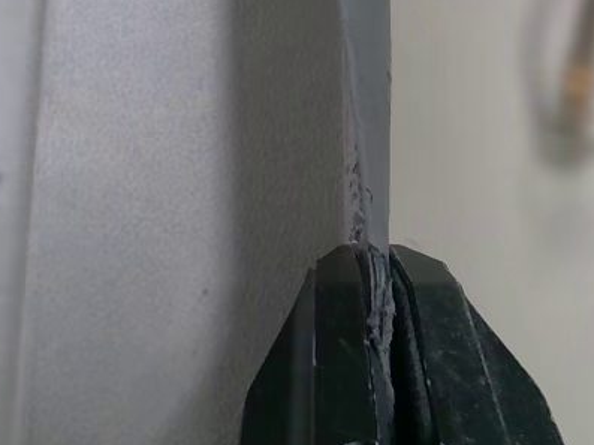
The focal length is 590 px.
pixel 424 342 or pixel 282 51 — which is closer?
pixel 424 342

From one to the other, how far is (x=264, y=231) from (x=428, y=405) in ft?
0.170

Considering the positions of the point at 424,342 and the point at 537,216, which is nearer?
the point at 424,342

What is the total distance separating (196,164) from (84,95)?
0.026m

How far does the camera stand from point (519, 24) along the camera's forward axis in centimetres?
11.8

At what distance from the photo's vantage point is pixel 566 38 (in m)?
0.117

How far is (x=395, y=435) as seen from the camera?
0.065 meters

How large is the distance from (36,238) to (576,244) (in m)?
0.099

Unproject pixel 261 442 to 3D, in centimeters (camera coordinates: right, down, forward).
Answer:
(-0.4, 2.2, 6.0)

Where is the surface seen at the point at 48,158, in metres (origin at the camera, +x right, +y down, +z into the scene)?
(-0.046, -0.012, 0.109)

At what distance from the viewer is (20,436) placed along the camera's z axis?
0.326ft

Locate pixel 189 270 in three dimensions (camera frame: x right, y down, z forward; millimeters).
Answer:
(-19, 8, 104)

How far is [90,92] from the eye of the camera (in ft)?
0.369

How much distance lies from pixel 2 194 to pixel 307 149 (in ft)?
0.183

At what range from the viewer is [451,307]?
0.238 ft

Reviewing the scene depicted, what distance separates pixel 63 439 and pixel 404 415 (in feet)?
0.202

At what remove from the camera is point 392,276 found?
0.081 metres

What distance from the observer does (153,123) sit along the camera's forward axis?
110 millimetres

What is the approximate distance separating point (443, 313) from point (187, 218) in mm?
53

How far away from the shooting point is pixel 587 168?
0.113 meters
